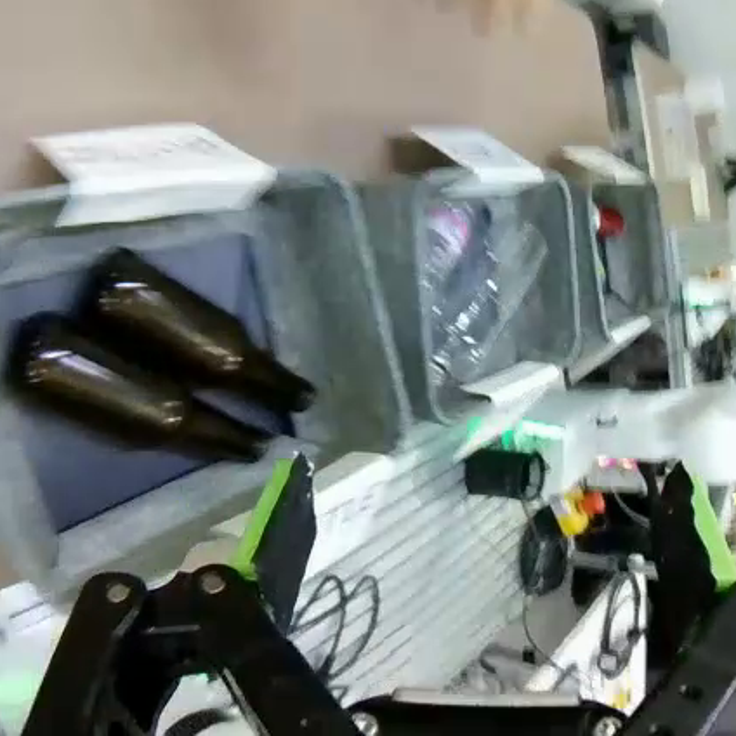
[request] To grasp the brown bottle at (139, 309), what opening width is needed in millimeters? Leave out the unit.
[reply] 54
